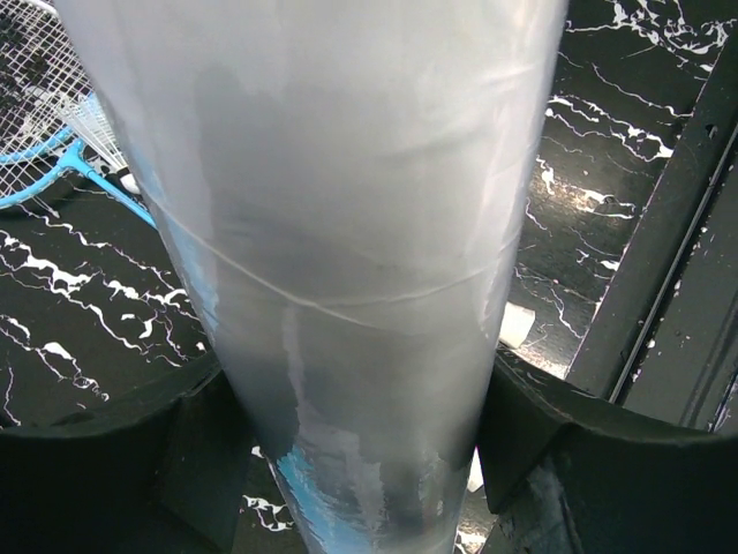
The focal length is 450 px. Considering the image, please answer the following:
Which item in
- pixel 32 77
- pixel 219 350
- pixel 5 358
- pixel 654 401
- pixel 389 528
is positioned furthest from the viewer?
pixel 32 77

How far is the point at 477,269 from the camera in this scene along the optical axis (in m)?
0.07

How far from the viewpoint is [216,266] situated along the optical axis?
0.07 meters

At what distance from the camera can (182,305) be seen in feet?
1.20

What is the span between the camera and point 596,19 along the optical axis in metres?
0.38

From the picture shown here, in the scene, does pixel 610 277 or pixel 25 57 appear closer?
pixel 610 277

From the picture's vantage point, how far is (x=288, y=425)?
0.09 m

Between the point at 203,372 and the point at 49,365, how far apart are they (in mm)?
351

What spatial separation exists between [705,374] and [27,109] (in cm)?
60.6

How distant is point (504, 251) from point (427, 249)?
20mm

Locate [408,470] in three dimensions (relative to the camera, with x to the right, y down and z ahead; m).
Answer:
(0.008, 0.040, 0.096)

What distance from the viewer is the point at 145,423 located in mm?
69

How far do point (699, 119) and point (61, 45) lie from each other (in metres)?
0.56

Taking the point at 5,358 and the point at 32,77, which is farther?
the point at 32,77

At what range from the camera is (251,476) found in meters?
0.34

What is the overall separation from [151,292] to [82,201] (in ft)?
0.35

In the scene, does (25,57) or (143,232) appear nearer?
(143,232)

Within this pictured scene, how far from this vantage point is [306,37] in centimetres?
4.6

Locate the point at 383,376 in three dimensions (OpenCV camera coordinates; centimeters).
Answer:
(0.2, 1.6, 7.6)

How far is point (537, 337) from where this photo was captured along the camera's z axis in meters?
0.34

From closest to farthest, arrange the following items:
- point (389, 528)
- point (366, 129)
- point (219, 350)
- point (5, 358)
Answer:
point (366, 129), point (219, 350), point (389, 528), point (5, 358)

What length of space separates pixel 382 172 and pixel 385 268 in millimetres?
14

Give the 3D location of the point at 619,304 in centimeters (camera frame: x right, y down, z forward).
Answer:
(19.1, 1.7, 34.3)
